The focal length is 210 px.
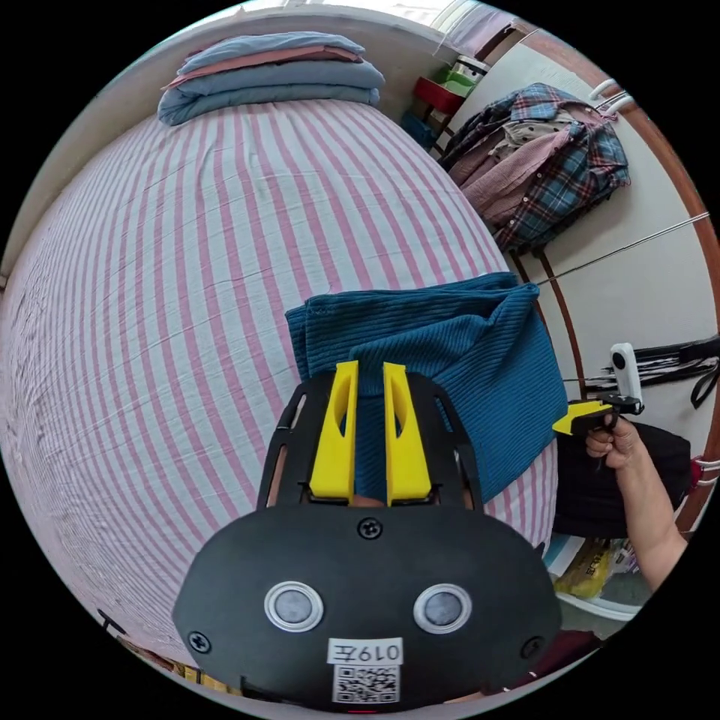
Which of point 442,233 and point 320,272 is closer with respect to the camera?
point 320,272

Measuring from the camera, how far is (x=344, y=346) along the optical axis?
0.22 m

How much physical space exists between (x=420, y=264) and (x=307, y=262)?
167 millimetres

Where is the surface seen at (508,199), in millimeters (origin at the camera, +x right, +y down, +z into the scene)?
(588, -667, 572)

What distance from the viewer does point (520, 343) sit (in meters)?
0.27

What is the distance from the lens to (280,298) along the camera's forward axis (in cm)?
23.9

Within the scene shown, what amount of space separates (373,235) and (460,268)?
6.11 inches

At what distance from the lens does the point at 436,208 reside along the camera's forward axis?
12.22 inches

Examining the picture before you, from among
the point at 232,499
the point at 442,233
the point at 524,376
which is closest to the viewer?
the point at 232,499

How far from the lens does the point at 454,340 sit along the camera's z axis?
0.24 metres

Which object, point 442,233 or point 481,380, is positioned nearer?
point 481,380

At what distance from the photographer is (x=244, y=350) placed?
22.4cm

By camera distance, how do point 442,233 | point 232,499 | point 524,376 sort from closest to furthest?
point 232,499 → point 524,376 → point 442,233

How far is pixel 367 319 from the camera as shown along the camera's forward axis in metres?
0.23

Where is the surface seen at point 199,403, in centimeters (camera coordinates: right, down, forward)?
(-19.5, 4.6, 20.3)

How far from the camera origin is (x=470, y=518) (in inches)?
1.85

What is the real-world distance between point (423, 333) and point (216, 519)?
0.36 metres

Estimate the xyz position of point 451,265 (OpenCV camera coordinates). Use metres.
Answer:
(0.145, -0.163, 0.308)

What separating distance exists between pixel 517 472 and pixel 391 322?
29.2cm

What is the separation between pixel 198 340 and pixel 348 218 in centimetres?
26.5

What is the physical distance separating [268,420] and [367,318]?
0.16 metres

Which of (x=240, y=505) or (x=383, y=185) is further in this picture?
(x=383, y=185)

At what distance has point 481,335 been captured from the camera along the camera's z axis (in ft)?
0.80
